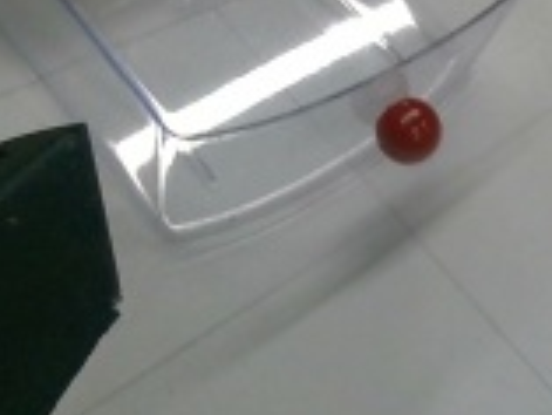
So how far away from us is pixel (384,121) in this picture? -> 19.0 cm
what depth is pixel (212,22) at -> 25.2 cm
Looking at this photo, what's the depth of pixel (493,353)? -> 19.7 cm
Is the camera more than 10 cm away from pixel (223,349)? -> Yes
